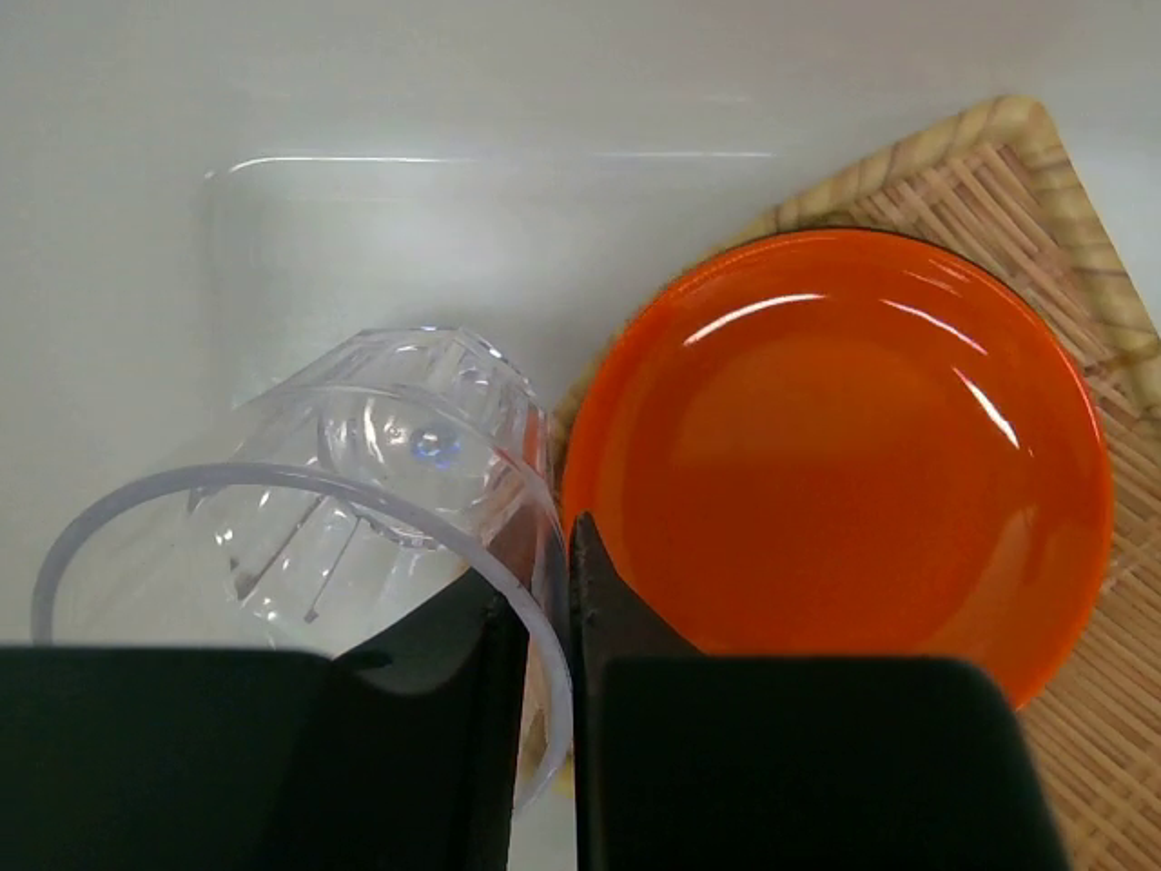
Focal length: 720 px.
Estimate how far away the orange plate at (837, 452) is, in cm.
21.5
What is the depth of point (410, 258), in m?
0.21
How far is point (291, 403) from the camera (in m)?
0.20
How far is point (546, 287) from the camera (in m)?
0.22
